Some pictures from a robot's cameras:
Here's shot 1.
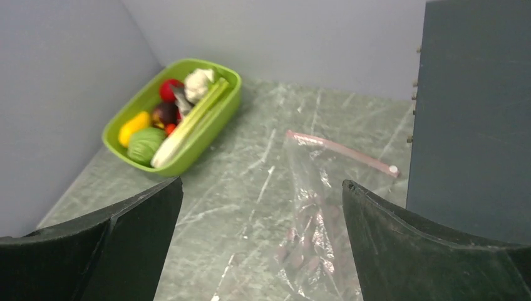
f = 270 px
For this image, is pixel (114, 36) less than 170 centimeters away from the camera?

Yes

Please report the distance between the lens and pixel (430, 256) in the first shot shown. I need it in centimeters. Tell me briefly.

Roughly 6.6 centimeters from the viewpoint.

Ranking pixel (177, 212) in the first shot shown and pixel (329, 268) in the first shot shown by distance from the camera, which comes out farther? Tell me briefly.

pixel (329, 268) in the first shot shown

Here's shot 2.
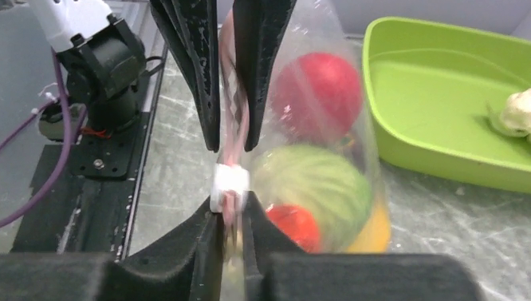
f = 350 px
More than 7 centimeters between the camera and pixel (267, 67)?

Yes

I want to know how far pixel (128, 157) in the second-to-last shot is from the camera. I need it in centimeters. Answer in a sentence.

The depth is 69.6 centimeters.

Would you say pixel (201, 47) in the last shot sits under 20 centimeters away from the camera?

Yes

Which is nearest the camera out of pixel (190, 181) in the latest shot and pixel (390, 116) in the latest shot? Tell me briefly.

Pixel (190, 181) in the latest shot, it seems.

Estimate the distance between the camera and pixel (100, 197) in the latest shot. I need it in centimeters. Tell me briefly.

41.1 centimeters from the camera.

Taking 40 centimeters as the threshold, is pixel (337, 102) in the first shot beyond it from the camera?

Yes

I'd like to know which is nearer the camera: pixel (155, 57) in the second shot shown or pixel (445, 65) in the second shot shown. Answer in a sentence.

It looks like pixel (155, 57) in the second shot shown is nearer.

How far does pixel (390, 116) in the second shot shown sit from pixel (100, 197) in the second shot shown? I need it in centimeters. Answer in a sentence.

It's about 43.9 centimeters.

